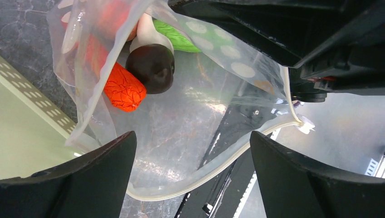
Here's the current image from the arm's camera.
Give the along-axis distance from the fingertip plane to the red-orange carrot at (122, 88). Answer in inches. 2.8 inches.
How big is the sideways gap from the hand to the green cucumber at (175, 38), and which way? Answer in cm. 2.7 centimeters to the left, approximately.
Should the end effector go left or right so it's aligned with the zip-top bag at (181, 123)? Hmm, left.
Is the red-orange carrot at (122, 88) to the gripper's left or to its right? From what I can see, left.
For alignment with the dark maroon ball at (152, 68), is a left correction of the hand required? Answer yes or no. yes
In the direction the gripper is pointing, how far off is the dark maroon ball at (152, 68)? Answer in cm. Approximately 10.9 centimeters.
